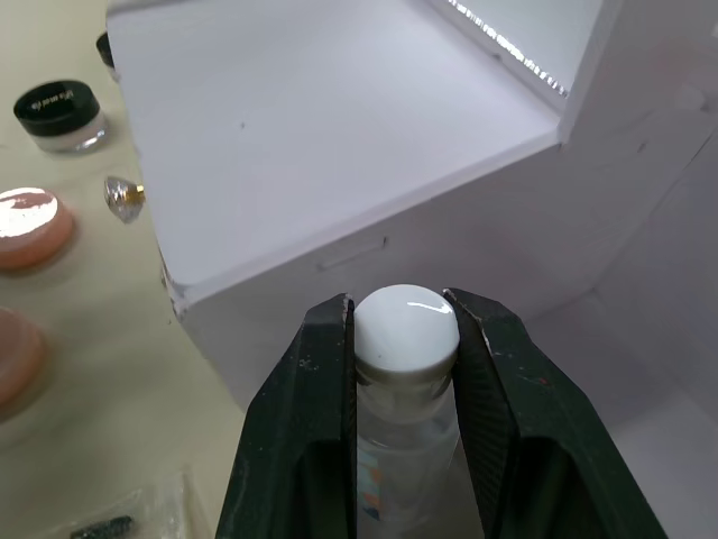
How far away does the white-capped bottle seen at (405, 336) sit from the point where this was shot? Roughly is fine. The camera is 3 in from the white-capped bottle seen at (405, 336).
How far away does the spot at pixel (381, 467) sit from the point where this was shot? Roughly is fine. The camera is 4 in from the spot at pixel (381, 467).
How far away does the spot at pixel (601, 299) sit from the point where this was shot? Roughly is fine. The camera is 9 in from the spot at pixel (601, 299).
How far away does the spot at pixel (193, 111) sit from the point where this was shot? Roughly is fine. The camera is 6 in from the spot at pixel (193, 111).
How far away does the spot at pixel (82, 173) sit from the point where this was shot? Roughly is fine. The camera is 13 in from the spot at pixel (82, 173).
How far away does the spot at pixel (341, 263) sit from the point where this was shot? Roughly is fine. The camera is 5 in from the spot at pixel (341, 263).
